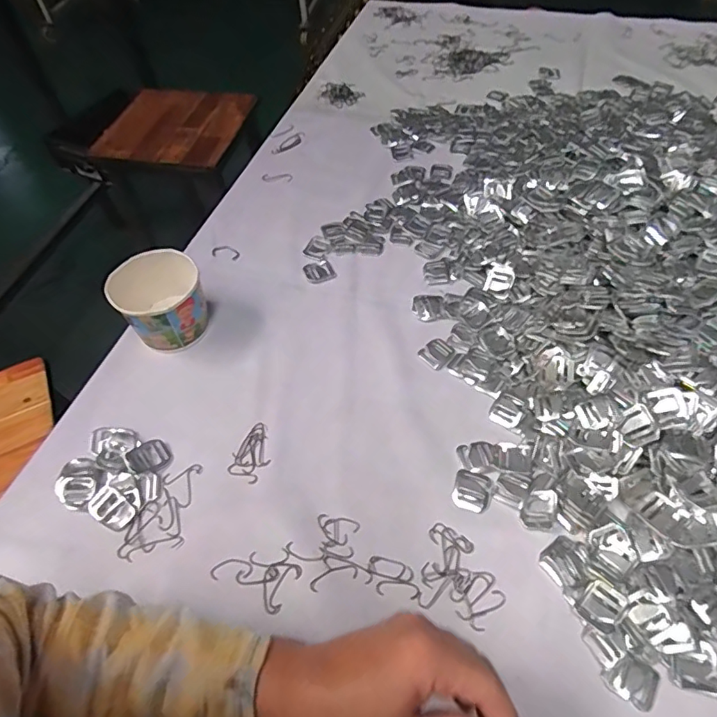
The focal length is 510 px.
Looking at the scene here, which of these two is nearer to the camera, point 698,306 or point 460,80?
point 698,306

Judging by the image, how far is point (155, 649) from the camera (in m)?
0.285

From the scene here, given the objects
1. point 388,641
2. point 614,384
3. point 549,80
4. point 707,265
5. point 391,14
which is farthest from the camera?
point 391,14

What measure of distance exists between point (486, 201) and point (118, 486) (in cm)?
53.3

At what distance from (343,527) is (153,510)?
0.569 feet

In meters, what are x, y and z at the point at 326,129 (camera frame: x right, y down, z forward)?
(-0.051, -0.363, 0.805)

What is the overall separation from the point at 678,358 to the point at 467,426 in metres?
0.201

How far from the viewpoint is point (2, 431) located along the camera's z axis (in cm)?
70.3

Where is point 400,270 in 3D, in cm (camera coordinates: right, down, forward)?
(5.1, -10.7, 61.9)

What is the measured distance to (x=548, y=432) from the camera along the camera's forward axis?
1.540ft

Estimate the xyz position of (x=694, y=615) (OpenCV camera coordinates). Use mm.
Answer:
(252, 193, 381)

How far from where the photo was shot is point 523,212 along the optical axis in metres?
0.624

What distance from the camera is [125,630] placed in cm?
29.8

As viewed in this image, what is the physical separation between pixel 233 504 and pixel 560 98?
0.781 m

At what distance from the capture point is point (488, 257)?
0.590m

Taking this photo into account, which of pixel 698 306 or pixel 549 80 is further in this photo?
pixel 549 80

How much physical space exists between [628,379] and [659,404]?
0.034 m

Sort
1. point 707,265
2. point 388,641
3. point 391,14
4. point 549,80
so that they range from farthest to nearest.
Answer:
point 391,14 > point 549,80 > point 707,265 > point 388,641

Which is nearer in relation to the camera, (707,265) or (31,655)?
(31,655)

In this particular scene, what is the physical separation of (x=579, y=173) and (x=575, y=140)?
6.1 cm

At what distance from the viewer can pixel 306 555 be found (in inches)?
16.75

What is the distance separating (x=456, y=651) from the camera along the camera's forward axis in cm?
26.7

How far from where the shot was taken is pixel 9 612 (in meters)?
0.282
